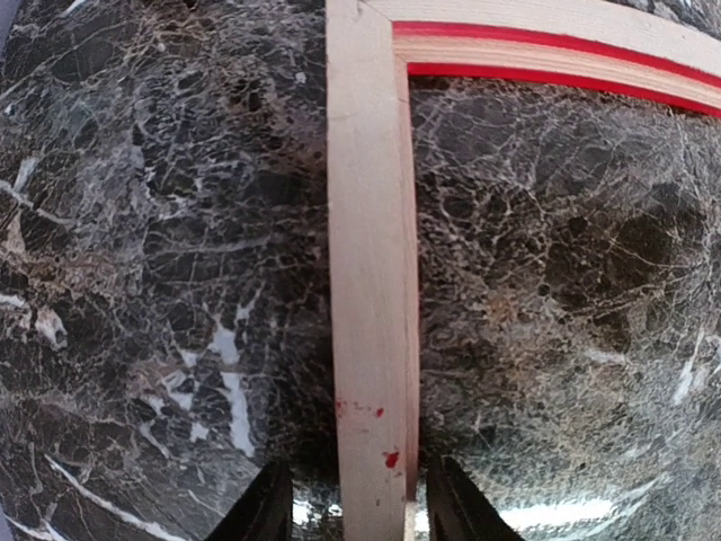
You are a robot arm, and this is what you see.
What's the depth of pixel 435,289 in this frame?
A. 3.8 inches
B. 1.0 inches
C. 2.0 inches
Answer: A
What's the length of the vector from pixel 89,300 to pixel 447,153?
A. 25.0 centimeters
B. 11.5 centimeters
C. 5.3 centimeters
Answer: B
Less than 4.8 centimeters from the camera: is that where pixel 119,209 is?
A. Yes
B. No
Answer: B
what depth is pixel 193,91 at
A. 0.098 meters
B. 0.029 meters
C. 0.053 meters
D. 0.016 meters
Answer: A
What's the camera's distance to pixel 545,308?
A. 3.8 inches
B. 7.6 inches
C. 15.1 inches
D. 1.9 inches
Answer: A
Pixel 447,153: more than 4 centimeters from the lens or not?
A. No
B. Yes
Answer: B
